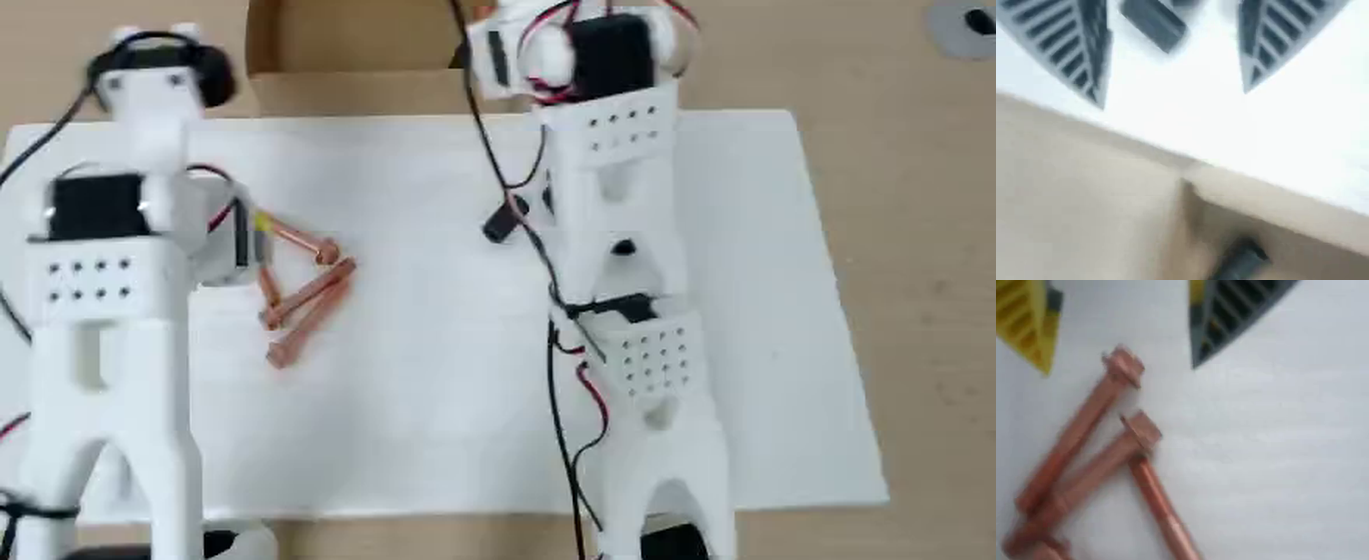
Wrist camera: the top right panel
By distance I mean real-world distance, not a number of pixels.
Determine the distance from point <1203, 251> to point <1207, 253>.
That's roughly 0.4 cm.

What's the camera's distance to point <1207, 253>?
27.1 cm.

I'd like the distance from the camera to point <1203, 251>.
Approximately 27.2 cm.

